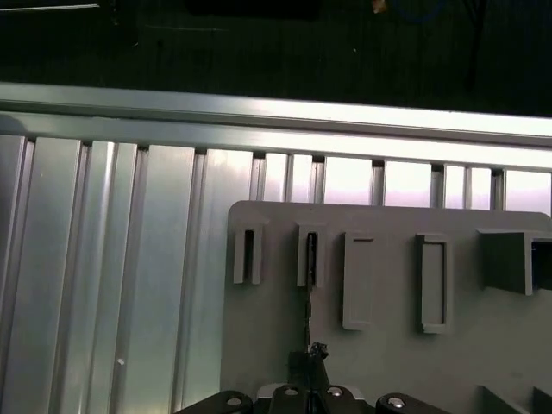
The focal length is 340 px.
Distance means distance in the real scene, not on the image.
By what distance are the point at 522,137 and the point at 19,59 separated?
4.353 feet

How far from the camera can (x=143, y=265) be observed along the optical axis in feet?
0.731

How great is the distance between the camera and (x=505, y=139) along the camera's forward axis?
22.8 cm

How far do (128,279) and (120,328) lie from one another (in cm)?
3.2

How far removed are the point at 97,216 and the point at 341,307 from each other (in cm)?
16.8

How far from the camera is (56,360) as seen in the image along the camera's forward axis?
0.220m

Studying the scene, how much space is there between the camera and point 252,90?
1034mm

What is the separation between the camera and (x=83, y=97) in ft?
0.748

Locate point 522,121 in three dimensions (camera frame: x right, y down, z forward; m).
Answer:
(0.166, -0.061, 0.227)

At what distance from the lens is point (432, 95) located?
1.039 meters

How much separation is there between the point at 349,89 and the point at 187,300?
967 mm

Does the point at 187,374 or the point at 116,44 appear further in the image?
the point at 116,44

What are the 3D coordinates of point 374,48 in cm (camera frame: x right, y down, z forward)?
(31.0, -50.5, 105.2)

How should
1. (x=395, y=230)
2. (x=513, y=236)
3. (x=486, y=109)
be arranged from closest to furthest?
(x=513, y=236) → (x=395, y=230) → (x=486, y=109)

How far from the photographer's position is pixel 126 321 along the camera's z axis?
0.727ft

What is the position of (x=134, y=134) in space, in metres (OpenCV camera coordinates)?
(-0.094, -0.052, 0.228)

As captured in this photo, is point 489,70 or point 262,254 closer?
point 262,254

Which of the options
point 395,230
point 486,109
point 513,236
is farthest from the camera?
point 486,109

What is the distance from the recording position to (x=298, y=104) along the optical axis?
22.8 centimetres

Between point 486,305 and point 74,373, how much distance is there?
0.879 feet

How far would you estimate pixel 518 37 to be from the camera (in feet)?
3.468

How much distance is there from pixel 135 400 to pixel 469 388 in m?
0.212

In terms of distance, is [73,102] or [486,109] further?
[486,109]
